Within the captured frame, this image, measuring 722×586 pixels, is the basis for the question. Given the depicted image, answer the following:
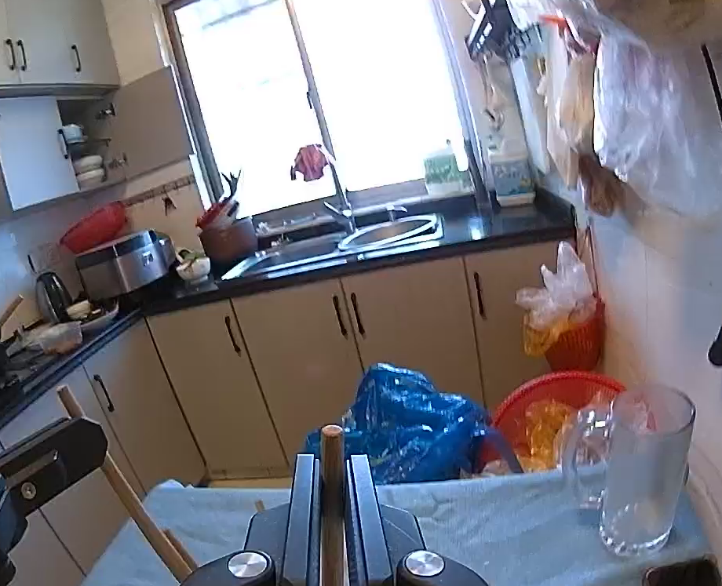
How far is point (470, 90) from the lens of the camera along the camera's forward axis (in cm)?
166.4

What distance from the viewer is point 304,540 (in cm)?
8.0

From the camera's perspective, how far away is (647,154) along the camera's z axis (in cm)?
48.5

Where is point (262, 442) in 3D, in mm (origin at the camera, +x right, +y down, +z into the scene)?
(-356, 543, 1669)

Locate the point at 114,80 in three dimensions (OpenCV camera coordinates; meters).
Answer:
(-1.062, -0.981, 1.798)

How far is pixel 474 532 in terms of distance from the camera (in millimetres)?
451

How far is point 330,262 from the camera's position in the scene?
56.72 inches

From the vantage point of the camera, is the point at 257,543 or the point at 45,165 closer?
the point at 257,543

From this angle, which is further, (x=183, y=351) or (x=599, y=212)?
(x=183, y=351)

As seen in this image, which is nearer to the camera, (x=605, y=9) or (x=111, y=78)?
(x=605, y=9)

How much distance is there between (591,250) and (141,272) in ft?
4.648

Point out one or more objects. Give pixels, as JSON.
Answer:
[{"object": "glass mug", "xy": [638, 477]}]

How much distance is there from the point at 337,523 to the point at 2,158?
1723 millimetres

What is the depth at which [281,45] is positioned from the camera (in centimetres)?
184.1

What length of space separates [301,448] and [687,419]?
4.831ft

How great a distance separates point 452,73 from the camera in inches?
68.27

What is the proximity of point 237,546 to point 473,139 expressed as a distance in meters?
1.643

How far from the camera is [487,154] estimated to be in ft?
5.402
